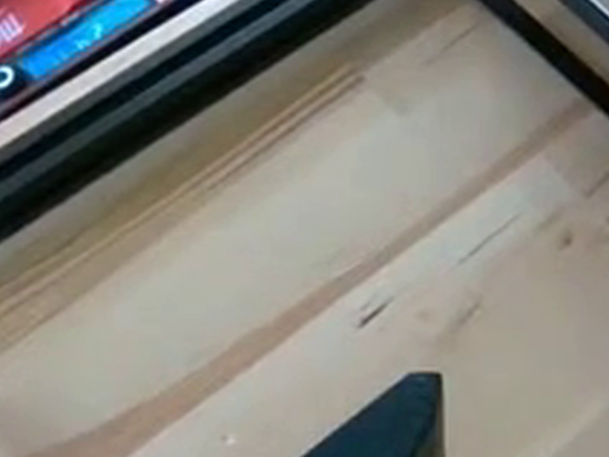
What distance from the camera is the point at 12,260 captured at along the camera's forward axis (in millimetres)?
358

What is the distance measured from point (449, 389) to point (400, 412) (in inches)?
8.81

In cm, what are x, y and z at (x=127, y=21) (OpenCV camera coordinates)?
(-17.3, -21.0, 100.6)

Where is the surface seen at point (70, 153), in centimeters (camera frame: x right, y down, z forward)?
(-8.2, -2.7, 35.8)

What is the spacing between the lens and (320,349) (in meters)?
0.323

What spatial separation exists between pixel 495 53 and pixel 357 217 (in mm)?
89

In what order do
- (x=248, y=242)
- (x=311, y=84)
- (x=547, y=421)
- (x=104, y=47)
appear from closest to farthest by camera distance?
(x=547, y=421) → (x=248, y=242) → (x=311, y=84) → (x=104, y=47)

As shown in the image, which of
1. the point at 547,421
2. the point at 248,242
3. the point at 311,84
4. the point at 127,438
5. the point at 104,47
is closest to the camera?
the point at 547,421

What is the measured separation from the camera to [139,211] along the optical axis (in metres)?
0.359

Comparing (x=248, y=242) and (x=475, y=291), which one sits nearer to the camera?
(x=475, y=291)

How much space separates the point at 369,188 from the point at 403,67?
0.055 metres

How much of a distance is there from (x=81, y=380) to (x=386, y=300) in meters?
0.106

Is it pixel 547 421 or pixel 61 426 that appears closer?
pixel 547 421

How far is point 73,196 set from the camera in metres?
0.366

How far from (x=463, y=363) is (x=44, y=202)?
16.4cm

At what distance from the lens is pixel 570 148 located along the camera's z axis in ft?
1.121

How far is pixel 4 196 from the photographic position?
0.357 m

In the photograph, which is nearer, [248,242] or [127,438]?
[127,438]

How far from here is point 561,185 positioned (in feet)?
1.101

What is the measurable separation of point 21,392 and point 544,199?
19.3 cm

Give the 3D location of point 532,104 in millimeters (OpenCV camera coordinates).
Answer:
(89, -48, 353)

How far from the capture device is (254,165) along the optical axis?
360 millimetres

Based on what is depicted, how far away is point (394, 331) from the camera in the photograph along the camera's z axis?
32.1 cm
